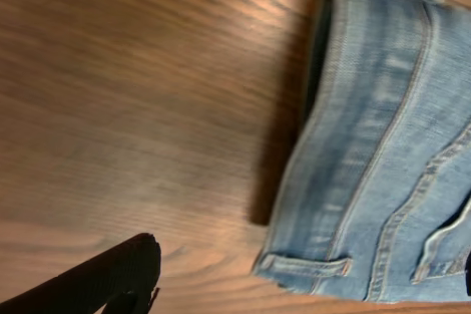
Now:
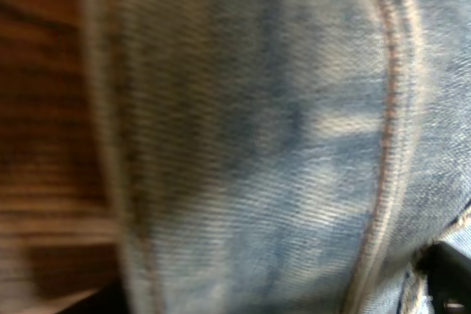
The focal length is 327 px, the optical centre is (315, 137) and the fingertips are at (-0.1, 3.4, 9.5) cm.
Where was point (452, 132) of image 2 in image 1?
[451, 89]
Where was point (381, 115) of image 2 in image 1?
[412, 65]
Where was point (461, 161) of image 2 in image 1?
[455, 106]
